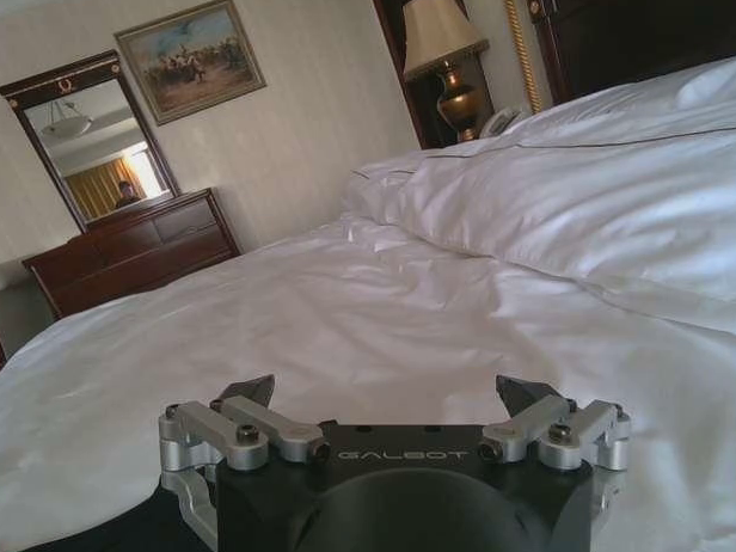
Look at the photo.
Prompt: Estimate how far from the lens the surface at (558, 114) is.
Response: 151.6 cm

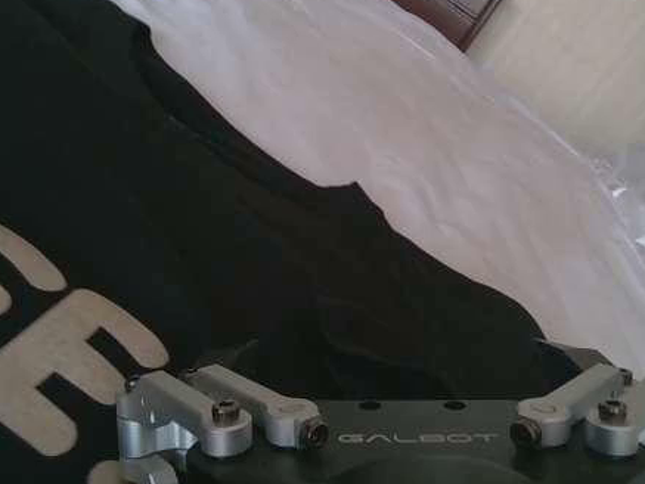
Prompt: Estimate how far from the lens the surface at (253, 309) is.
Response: 23.3 cm

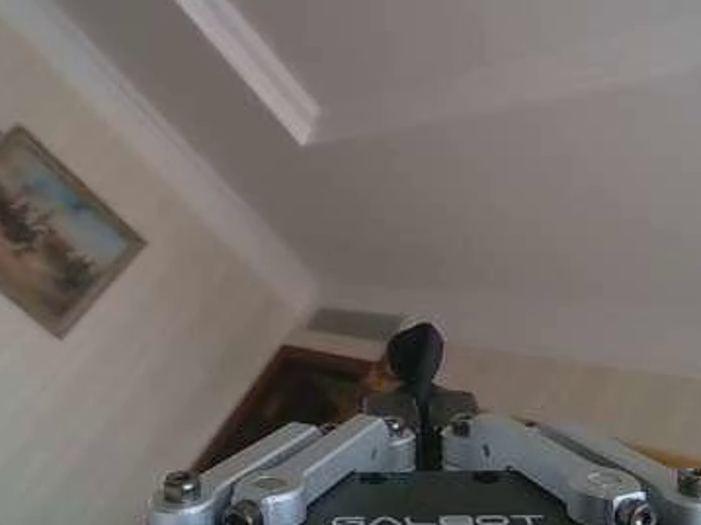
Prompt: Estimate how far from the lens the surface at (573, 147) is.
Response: 231.1 cm

